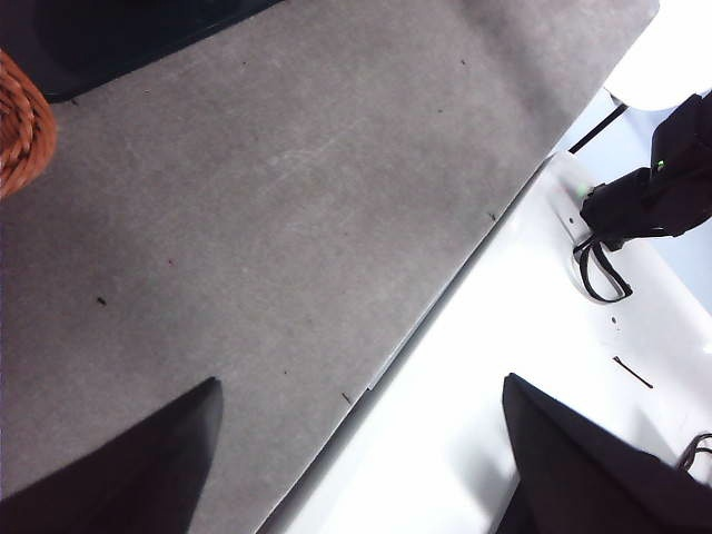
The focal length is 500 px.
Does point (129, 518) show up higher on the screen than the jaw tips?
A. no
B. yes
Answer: A. no
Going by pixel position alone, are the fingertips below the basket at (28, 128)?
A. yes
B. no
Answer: A. yes
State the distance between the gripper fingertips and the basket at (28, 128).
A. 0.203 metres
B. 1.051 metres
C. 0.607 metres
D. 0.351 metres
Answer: A. 0.203 metres
